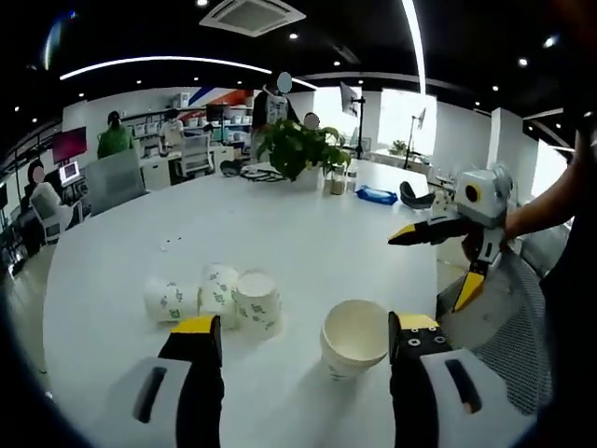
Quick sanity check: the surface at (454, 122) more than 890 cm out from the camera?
no

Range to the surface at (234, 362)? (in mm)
202 mm

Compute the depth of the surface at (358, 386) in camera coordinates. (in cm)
17.9 cm

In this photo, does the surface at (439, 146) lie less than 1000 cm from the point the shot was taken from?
yes

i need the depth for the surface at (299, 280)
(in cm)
36.4 cm

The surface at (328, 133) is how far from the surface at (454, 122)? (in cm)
550.1 cm

